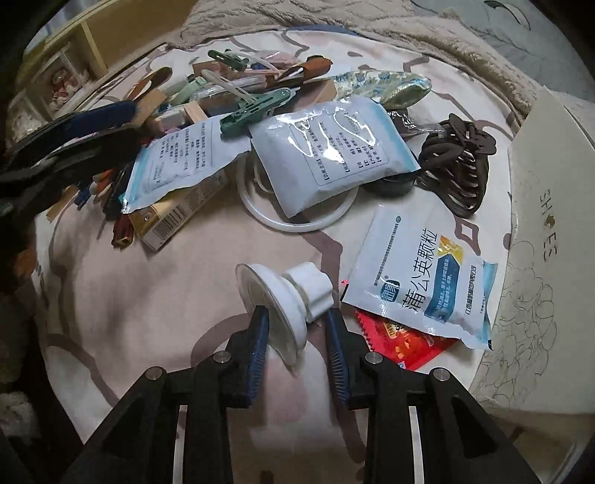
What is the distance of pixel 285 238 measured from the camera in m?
0.138

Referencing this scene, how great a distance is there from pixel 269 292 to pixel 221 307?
3.5 centimetres

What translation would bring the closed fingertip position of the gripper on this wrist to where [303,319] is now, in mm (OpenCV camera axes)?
(1, -5, -20)

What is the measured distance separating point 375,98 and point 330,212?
102mm

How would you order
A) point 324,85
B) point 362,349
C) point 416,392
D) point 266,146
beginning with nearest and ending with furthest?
1. point 416,392
2. point 362,349
3. point 266,146
4. point 324,85

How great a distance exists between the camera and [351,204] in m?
0.140

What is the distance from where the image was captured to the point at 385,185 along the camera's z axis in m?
0.139

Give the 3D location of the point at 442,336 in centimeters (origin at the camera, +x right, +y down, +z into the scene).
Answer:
(7.8, 4.4, 10.2)

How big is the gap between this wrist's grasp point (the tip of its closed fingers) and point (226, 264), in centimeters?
5.5

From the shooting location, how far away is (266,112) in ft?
0.434

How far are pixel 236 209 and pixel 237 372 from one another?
105 millimetres

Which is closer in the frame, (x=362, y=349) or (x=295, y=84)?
(x=362, y=349)

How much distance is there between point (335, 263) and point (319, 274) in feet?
0.050

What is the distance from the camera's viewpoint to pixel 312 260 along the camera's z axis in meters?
0.132

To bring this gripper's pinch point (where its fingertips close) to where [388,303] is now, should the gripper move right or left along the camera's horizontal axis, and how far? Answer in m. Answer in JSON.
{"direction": "right", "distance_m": 0.047}

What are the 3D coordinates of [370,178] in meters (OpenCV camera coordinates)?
(0.044, -0.047, 0.131)

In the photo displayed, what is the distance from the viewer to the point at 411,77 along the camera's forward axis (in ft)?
0.447

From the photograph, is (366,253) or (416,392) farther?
(366,253)

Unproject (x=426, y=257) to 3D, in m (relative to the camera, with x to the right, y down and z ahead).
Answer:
(0.076, 0.002, 0.121)

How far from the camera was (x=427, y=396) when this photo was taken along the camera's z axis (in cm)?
6.2

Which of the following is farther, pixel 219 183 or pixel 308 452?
pixel 219 183

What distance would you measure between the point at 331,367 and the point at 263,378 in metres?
0.036

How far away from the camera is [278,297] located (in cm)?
10.9

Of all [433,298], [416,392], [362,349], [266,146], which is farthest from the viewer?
[266,146]

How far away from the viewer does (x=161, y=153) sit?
135mm

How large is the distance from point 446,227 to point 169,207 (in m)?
0.190

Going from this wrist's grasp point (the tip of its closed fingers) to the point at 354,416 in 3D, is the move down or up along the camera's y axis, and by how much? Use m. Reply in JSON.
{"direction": "down", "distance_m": 0.048}
